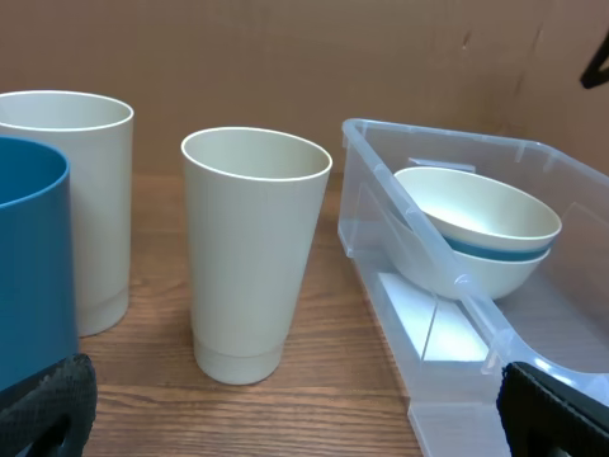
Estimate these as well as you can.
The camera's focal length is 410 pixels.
**Point x=178, y=156: how much farther than point x=107, y=385?**
310 mm

**Give the depth of point x=260, y=39 relative to the camera.**
522 mm

**I wonder if point x=215, y=259 is further away from the camera than point x=322, y=81.**
no

**From the camera's point of view, is point x=196, y=103 more than 300 mm away?**
yes

**What's the range from the camera to point x=565, y=100?**
603 mm

